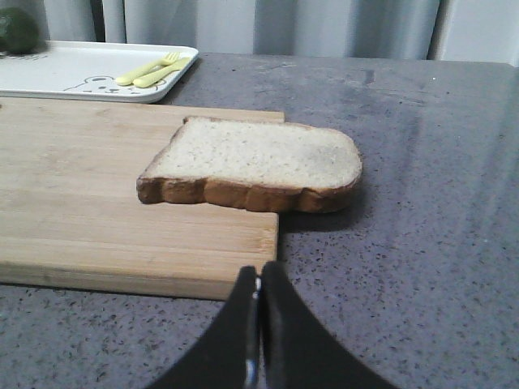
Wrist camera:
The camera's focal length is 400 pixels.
The cutting board @ (76, 227) - right of the hand or not? Nope.
Work out how far the gripper fingertips are from the bread @ (260, 166). Report lengths in centimetres. Approx. 15.3 centimeters.
How far ahead of the fingertips is the cutting board @ (76, 227), measured along the gripper's pointing direction? Report lengths in centimetres. Approx. 10.6 centimeters.
